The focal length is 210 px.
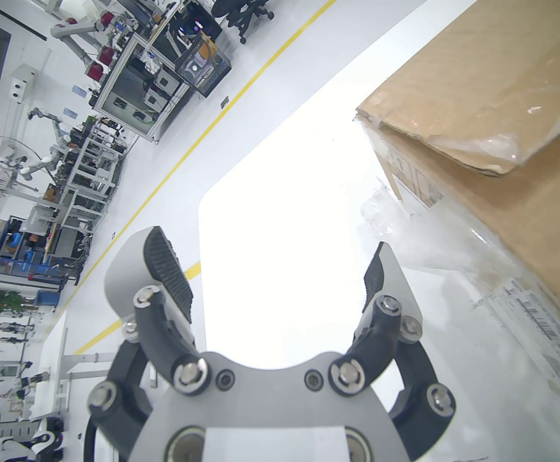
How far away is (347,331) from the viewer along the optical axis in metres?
0.27

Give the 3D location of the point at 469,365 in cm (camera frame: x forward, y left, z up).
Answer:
(18.4, -19.0, -12.8)

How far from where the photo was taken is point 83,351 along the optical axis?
258.6cm

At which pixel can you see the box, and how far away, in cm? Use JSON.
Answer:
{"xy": [473, 87], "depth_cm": 10.5}

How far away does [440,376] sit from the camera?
19.6 cm

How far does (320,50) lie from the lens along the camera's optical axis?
141.9cm

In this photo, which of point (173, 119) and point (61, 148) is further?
point (61, 148)

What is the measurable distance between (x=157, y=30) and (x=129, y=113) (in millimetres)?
1210

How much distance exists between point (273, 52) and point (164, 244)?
2333 mm

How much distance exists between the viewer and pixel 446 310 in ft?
0.69

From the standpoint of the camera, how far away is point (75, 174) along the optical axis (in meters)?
3.62

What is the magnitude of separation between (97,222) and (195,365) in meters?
5.33

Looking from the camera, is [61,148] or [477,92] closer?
[477,92]

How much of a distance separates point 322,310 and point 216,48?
2905 millimetres

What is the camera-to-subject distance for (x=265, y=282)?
369 mm

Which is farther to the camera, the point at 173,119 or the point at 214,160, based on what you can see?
the point at 173,119

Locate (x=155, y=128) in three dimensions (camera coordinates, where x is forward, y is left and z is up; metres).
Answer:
(2.863, 1.653, 1.471)

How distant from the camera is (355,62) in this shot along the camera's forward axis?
0.38 m
